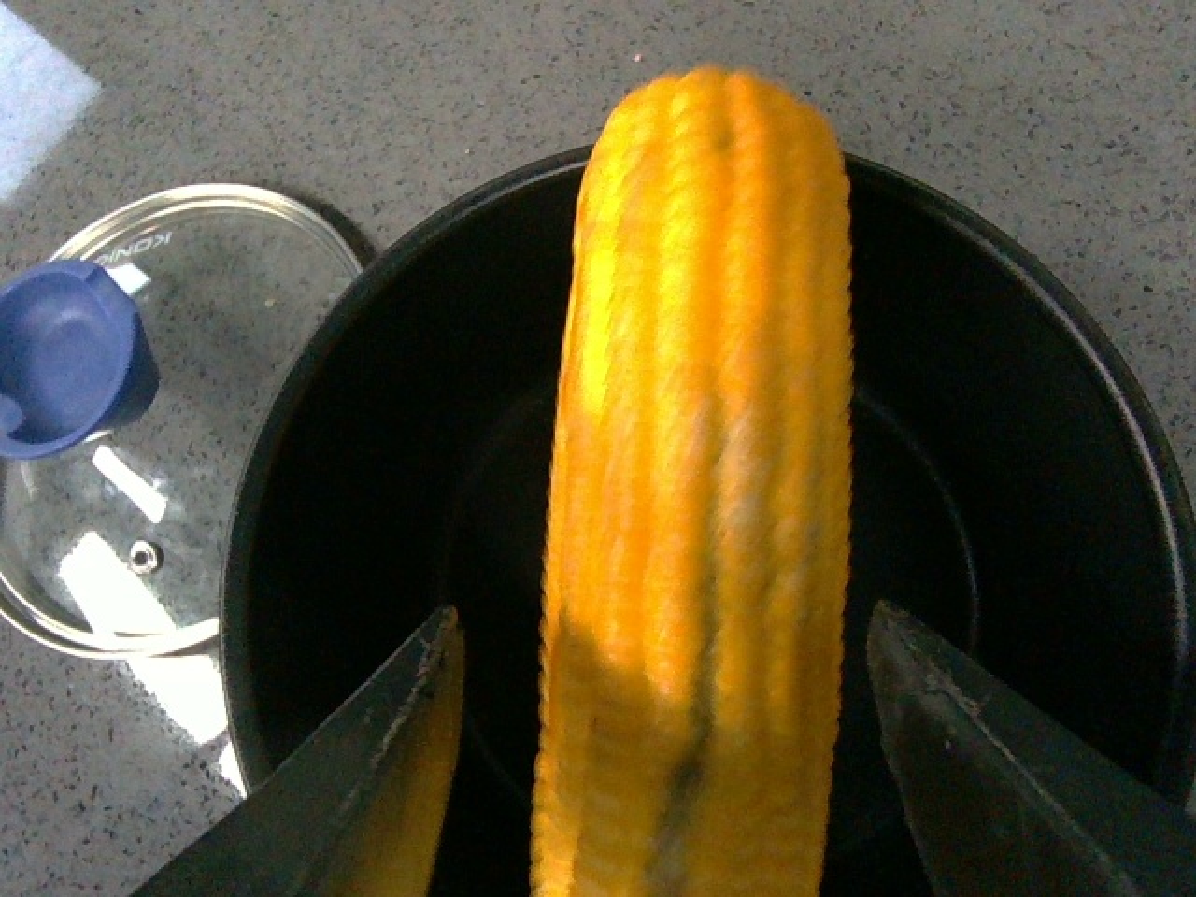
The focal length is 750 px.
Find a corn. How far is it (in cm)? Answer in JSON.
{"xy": [696, 565], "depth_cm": 9.1}
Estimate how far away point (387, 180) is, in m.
0.25
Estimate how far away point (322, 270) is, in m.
0.25
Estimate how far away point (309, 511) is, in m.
0.16
